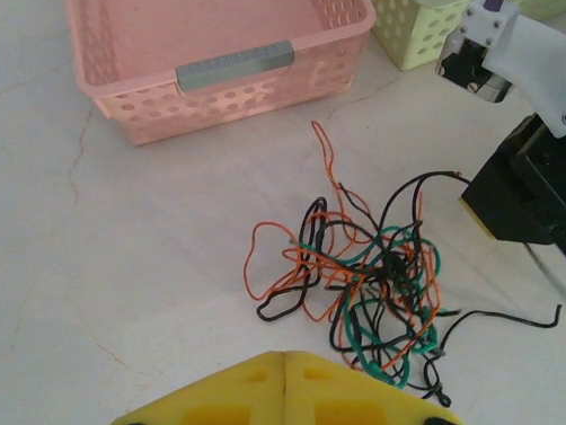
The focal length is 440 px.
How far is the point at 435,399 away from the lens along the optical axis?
28.3cm

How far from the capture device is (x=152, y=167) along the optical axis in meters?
0.357

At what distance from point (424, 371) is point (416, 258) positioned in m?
0.073

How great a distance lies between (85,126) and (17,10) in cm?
16.9

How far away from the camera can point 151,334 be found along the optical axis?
30.6cm

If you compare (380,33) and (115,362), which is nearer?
(115,362)

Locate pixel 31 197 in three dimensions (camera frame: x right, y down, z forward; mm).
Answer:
(-201, -12, 350)

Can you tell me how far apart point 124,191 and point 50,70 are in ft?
0.501

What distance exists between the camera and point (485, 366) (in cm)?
29.0

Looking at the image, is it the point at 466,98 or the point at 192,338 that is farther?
the point at 466,98

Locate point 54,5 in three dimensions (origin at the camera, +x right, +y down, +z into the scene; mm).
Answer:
(-227, -207, 434)

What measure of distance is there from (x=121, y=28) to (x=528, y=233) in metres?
0.381

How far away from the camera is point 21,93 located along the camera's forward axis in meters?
0.391

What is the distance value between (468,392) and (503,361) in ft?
0.106

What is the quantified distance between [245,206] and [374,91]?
0.496 feet

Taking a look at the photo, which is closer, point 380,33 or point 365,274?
point 365,274

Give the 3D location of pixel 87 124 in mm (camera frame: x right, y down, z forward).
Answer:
(-167, -75, 376)

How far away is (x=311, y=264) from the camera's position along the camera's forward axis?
314 mm

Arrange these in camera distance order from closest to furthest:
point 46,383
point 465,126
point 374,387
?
point 374,387, point 46,383, point 465,126

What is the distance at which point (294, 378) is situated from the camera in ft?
0.256

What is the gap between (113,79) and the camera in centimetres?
36.8

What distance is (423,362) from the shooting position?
29.3cm

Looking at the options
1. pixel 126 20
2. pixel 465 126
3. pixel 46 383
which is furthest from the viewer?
pixel 126 20
